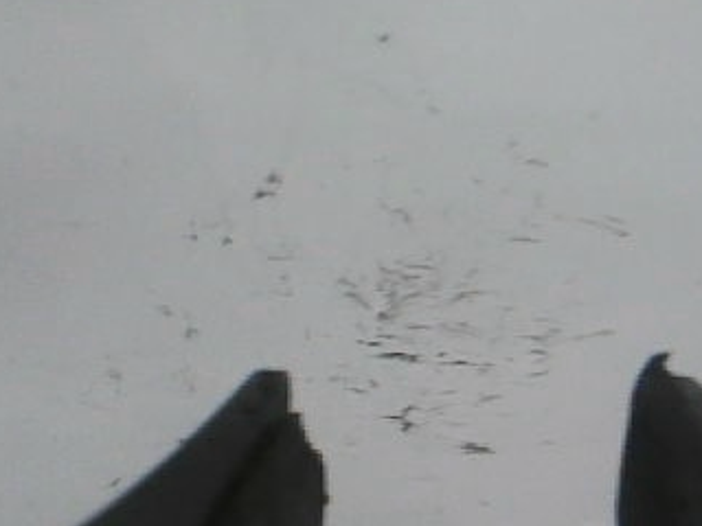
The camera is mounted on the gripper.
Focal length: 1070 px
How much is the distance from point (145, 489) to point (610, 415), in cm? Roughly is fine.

Around 18 cm, point to point.

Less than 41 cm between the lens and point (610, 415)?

Yes

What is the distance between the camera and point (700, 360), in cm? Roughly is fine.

The camera is 25 cm from point (700, 360).

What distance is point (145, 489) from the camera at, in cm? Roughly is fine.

It's about 10 cm away.

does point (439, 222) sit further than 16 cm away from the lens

Yes

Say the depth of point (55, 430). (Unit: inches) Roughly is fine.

It's roughly 11 in from the lens.

